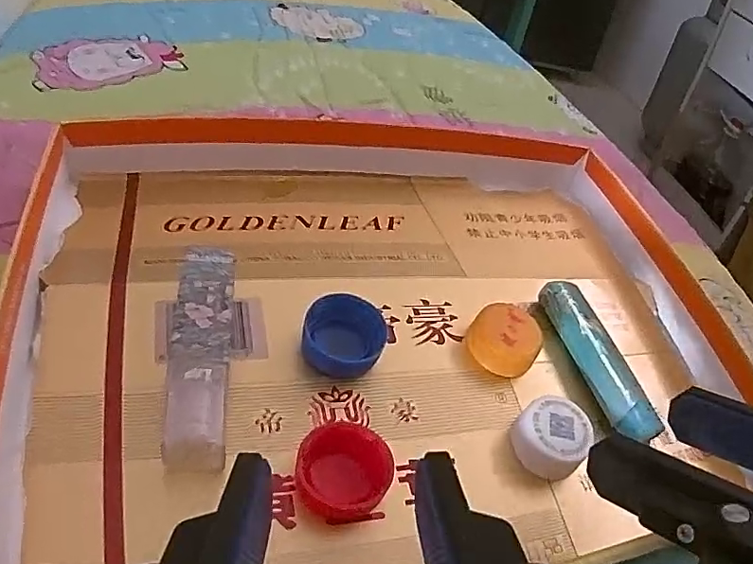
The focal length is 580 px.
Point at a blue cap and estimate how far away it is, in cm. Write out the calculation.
Position in the image: (341, 330)
Edges: (302, 331), (385, 341)
Span in pixels = sqrt((385 - 302)^2 + (341 - 331)^2) = 84 px
Physical span: about 3.0 cm
Depth = focal length * physical span / span in pixels = 580 * 3.0 / 84 = 20.7 cm
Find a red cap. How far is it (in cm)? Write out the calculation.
Position in the image: (346, 467)
Edges: (301, 444), (383, 497)
Span in pixels = sqrt((383 - 301)^2 + (497 - 444)^2) = 98 px
Physical span: about 3.0 cm
Depth = focal length * physical span / span in pixels = 580 * 3.0 / 98 = 17.8 cm
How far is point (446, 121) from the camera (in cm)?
38.2
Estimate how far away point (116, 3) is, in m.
0.475
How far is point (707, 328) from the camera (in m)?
0.242
